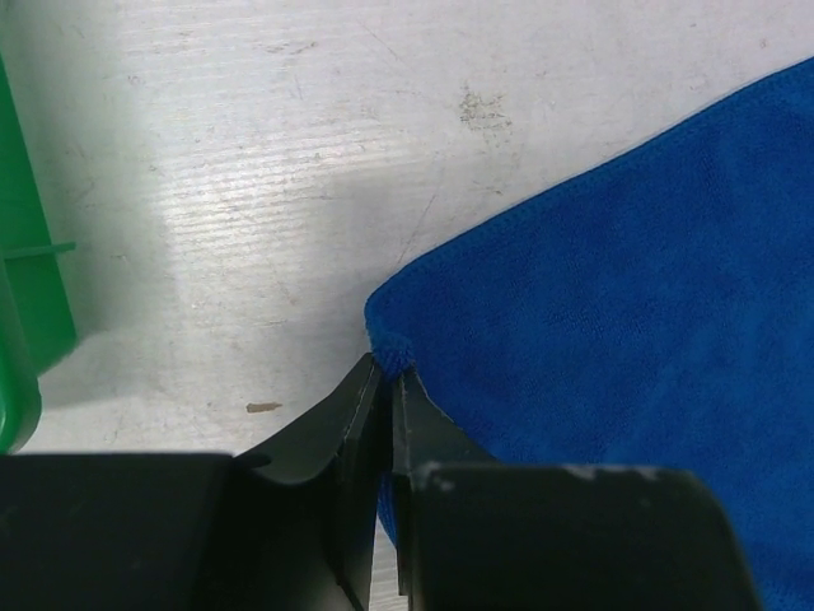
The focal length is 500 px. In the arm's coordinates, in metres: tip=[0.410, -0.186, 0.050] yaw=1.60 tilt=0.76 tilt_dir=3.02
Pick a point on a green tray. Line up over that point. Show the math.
Green tray: pixel (38, 336)
Where the gripper would land: (379, 344)
Gap right in the image ≈ -0.102 m
Gap up in the image ≈ 0.009 m
Image right, in the arm's axes = (cos(yaw), sin(yaw)) = (cos(1.60), sin(1.60)) = (-0.029, 1.000)
Image up, in the arm's axes = (-sin(yaw), cos(yaw)) = (-1.000, -0.029)
Move = gap right × image right + gap up × image up = -0.102 × (-0.029, 1.000) + 0.009 × (-1.000, -0.029) = (-0.006, -0.102) m
Target = tip + move = (0.410, -0.186) + (-0.006, -0.102) = (0.404, -0.288) m
Distance to move = √((-0.006)² + (-0.102)²) = 0.102 m
Lined up before the move (within 0.02 m)? 0.102 ≥ 0.02, so no
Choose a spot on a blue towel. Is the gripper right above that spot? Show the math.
Blue towel: pixel (623, 321)
Where the gripper would land: (379, 344)
Gap right in the image ≈ 0.093 m
Gap up in the image ≈ 0.008 m
Image right, in the arm's axes = (cos(yaw), sin(yaw)) = (cos(1.60), sin(1.60)) = (-0.029, 1.000)
Image up, in the arm's axes = (-sin(yaw), cos(yaw)) = (-1.000, -0.029)
Move = gap right × image right + gap up × image up = 0.093 × (-0.029, 1.000) + 0.008 × (-1.000, -0.029) = (-0.011, 0.093) m
Target = tip + move = (0.410, -0.186) + (-0.011, 0.093) = (0.399, -0.093) m
Distance to move = √((-0.011)² + 0.093²) = 0.094 m
Lined up (within 0.02 m)? 0.094 ≥ 0.02, so no
